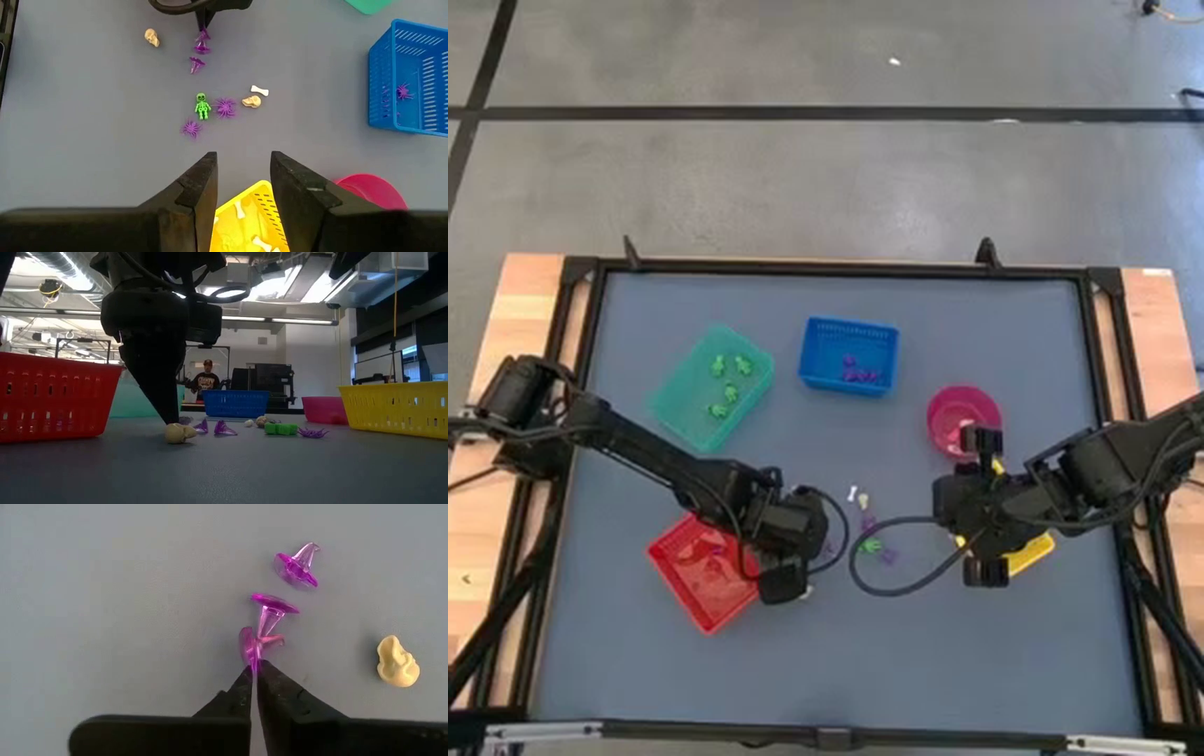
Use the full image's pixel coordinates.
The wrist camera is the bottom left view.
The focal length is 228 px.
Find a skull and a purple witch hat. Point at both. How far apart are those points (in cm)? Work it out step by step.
Skull: at (398, 661), depth ≈ 10.4 cm
Purple witch hat: at (250, 646), depth ≈ 10.9 cm
Difference in the image plane ≈ 6.9 cm
Depth difference = 10.9 - 10.4 = 0.5 cm
Total distance = √(difference in the image plane² + depth difference²) = √(6.9² + 0.5²) = 6.9 cm
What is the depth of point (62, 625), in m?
0.106
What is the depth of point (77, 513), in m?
0.104
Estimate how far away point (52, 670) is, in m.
0.107
